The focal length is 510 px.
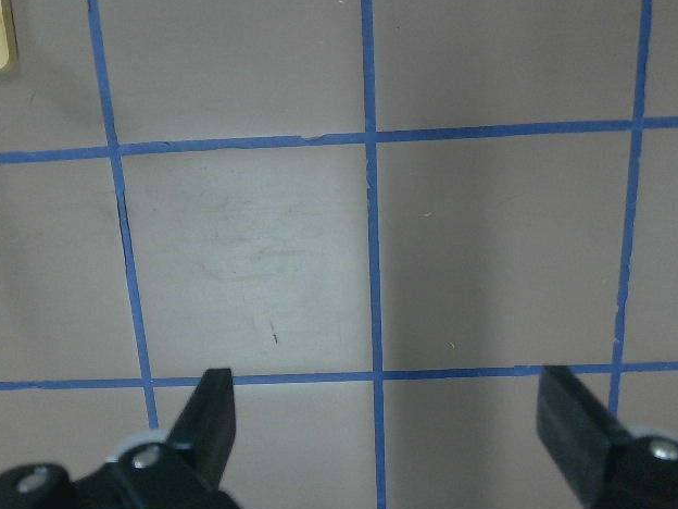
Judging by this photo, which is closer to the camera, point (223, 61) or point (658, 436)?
point (223, 61)

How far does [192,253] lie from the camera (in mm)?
498

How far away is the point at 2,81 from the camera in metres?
0.465

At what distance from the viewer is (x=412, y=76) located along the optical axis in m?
0.448

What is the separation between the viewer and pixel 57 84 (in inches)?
18.26

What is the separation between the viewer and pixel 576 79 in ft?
1.450

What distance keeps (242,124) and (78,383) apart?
0.323 m

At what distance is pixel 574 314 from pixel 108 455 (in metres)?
0.512

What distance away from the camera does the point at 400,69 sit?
17.61 inches

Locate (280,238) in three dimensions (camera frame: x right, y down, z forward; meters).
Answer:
(-0.056, -0.015, 0.491)

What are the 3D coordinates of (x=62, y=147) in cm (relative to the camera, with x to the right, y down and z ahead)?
(-25.8, -10.0, 47.8)

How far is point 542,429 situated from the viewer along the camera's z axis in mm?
141

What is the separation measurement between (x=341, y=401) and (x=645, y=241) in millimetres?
336

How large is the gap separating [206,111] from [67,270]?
0.212 m

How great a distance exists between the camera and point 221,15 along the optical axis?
1.454 feet

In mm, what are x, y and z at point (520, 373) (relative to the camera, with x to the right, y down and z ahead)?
(185, 121, 513)

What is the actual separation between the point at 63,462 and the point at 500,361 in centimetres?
48.4

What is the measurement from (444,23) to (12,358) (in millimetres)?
539

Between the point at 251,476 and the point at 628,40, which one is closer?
the point at 628,40

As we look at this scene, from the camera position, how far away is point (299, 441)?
1.784 ft

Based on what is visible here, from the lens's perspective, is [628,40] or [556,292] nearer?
[628,40]
